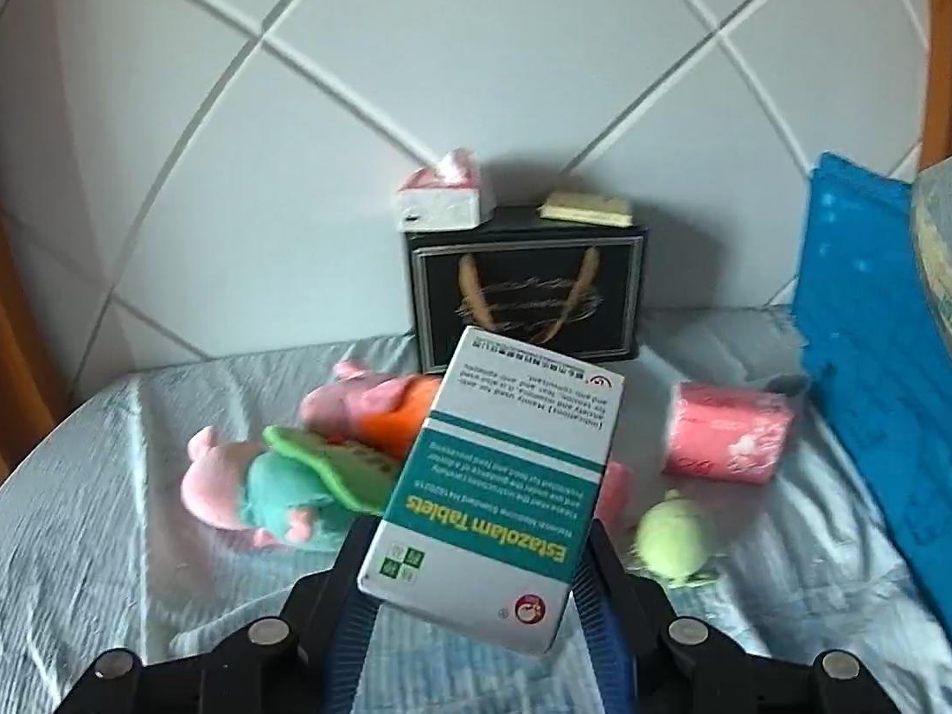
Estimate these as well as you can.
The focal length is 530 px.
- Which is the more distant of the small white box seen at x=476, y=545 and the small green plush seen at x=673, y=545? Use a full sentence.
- Of the small white box seen at x=476, y=545 and the small green plush seen at x=673, y=545, the one with the larger depth is the small green plush.
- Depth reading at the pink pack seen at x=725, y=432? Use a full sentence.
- The camera's distance to the pink pack seen at x=725, y=432 comes out to 46cm.
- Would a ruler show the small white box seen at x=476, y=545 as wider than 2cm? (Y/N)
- Y.
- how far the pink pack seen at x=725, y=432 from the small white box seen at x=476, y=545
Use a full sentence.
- The straight-line distance between the pink pack seen at x=725, y=432 and the small white box seen at x=476, y=545 is 44cm.
